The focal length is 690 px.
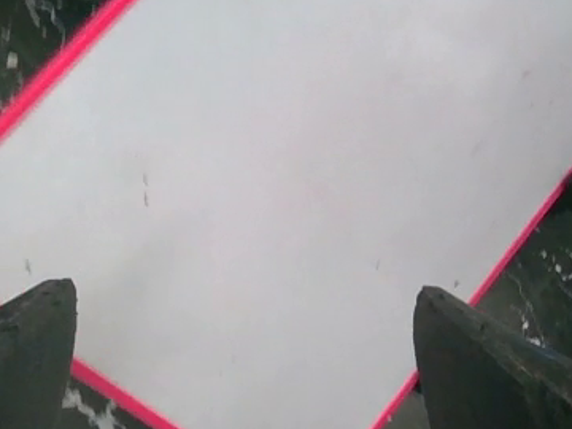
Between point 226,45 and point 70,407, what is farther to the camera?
point 70,407

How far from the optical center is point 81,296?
0.269m

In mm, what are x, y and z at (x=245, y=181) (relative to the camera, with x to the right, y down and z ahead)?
(-18, -14, 300)

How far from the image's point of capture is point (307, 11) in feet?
0.962

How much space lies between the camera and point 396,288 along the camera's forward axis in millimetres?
377

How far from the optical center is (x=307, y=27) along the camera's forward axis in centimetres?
29.5

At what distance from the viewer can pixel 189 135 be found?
27.8 cm

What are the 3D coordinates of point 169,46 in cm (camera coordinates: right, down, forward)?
(-4.5, -6.4, 26.1)

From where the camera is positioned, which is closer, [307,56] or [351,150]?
[307,56]

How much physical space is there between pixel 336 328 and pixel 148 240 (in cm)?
12.4

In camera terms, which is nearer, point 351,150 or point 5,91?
point 351,150

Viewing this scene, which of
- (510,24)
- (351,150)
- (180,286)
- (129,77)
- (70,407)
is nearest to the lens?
(129,77)

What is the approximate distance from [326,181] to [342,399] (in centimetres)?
12.7

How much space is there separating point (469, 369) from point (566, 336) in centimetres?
38.0

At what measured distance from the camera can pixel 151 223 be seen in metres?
0.278

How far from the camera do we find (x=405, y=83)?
0.338m

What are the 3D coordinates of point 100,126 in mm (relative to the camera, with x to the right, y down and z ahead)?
(-69, -33, 254)

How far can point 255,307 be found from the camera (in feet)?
1.062

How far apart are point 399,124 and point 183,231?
124 millimetres

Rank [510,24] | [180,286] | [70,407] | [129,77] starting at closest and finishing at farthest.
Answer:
[129,77]
[180,286]
[510,24]
[70,407]

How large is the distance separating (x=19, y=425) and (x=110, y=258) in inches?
6.29

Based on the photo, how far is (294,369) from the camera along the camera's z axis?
0.350m

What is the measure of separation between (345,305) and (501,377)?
259 millimetres
